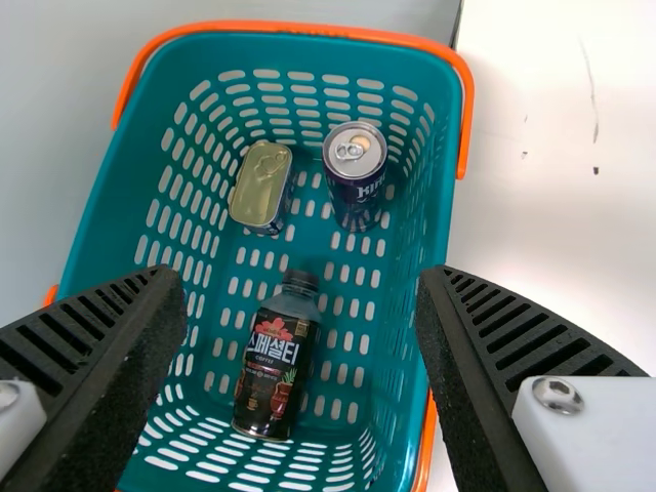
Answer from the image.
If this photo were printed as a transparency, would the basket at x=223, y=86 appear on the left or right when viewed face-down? right
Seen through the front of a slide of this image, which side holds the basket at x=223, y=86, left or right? left
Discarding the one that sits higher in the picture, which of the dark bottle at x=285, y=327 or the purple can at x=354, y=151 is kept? the dark bottle
